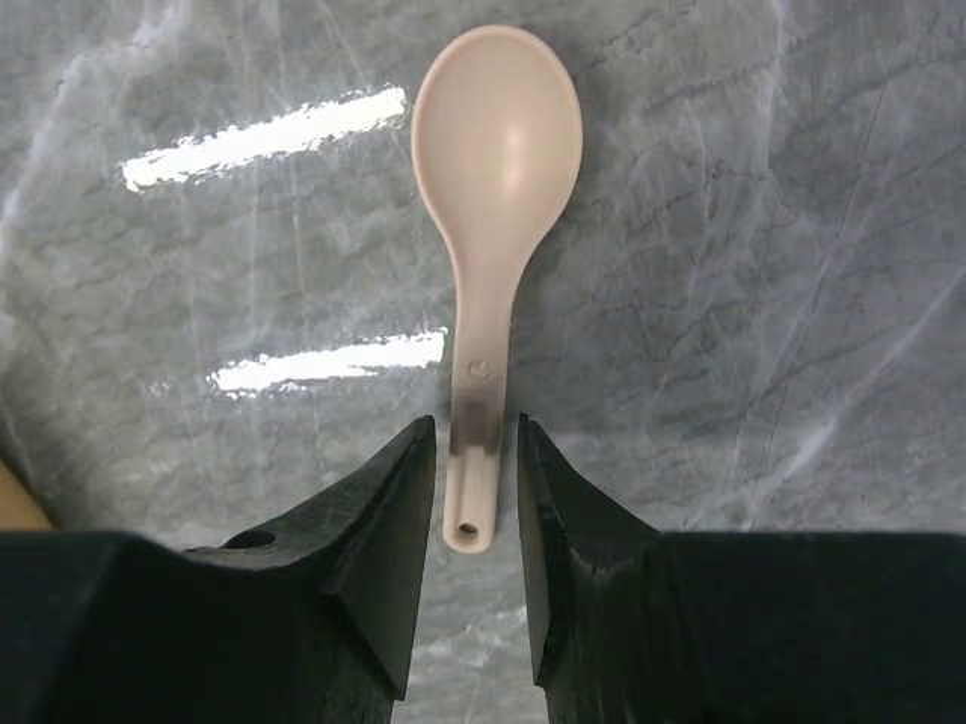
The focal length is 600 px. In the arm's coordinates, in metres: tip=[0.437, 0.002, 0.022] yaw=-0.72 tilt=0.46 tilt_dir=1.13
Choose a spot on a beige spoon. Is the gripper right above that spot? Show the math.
Beige spoon: at (498, 134)
Where the gripper would land: (473, 430)
Error right in the image ≈ 0.006 m
Error up in the image ≈ 0.070 m
Image right, in the arm's axes = (cos(yaw), sin(yaw)) = (cos(-0.72), sin(-0.72)) = (0.752, -0.659)
Image up, in the arm's axes = (-sin(yaw), cos(yaw)) = (0.659, 0.752)
Move = error right × image right + error up × image up = 0.006 × (0.752, -0.659) + 0.070 × (0.659, 0.752) = (0.051, 0.049) m
Target = tip + move = (0.437, 0.002) + (0.051, 0.049) = (0.488, 0.051) m
Distance to move = √(0.051² + 0.049²) = 0.071 m
Lined up (within 0.02 m)? 0.071 ≥ 0.02, so no
